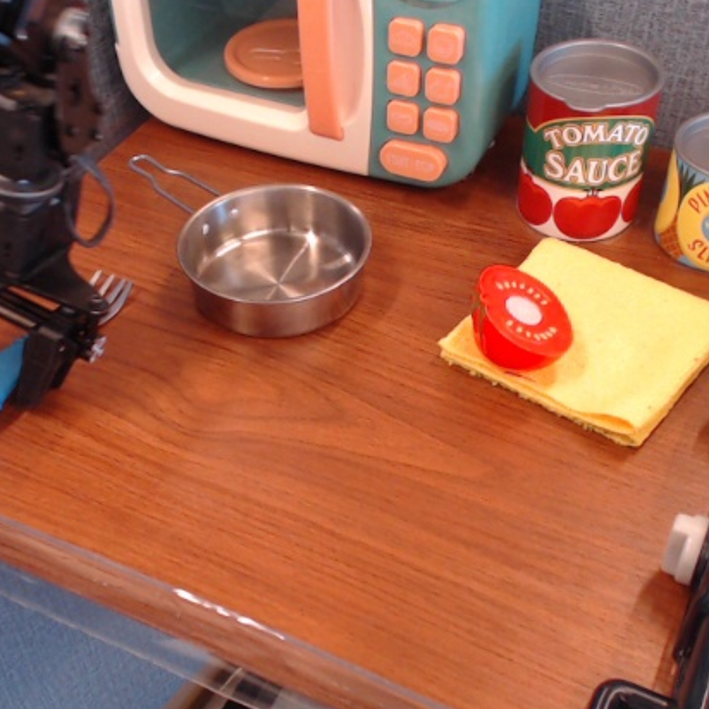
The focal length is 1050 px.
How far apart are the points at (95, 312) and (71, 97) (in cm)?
9.1
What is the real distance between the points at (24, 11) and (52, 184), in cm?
8.5
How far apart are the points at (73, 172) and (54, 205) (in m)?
0.017
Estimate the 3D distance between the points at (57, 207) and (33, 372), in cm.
7.4
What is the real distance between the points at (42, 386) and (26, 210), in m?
0.082
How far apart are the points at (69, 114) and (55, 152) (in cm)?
2.0
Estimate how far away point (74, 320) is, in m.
0.461
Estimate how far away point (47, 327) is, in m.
0.455
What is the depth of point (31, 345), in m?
0.460
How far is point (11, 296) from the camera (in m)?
0.470
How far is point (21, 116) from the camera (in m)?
0.406
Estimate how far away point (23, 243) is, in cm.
44.1
